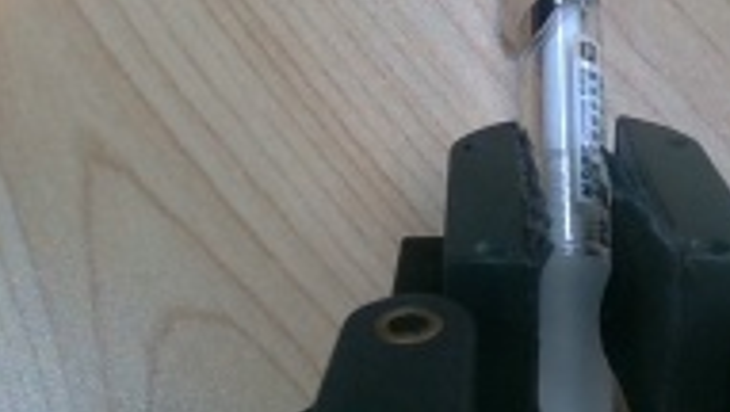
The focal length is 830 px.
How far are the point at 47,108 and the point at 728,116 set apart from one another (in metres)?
0.102

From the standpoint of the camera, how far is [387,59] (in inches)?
4.96

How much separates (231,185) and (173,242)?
11 millimetres

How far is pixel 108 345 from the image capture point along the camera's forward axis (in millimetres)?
120

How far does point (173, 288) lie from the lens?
0.398 ft

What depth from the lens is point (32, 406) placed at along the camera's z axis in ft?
0.393

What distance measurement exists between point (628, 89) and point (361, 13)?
43 mm

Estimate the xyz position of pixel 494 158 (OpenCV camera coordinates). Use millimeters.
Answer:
(14, -5, 86)

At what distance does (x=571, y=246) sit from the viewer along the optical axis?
0.086 m

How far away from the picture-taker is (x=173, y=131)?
0.424 ft

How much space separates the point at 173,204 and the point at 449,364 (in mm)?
71

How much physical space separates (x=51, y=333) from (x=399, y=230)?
0.049 metres

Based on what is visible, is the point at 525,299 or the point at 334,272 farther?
the point at 334,272

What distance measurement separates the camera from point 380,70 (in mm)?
126

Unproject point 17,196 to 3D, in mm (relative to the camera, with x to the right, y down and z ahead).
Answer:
(-50, -2, 131)

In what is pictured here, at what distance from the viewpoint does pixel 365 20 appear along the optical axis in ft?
0.423

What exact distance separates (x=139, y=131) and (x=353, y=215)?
3.6 cm

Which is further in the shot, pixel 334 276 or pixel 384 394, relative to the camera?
pixel 334 276

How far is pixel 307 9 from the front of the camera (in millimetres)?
131

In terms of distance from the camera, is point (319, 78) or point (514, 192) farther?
point (319, 78)

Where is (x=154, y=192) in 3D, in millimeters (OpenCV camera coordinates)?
(-30, -2, 126)
